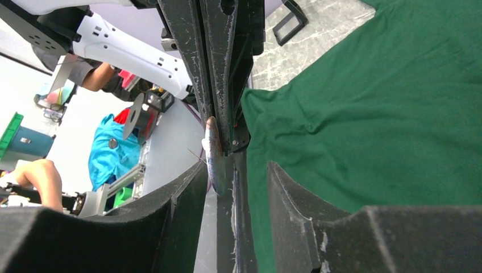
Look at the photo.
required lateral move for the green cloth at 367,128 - Right.
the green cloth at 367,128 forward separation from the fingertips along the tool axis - 0.153 m.
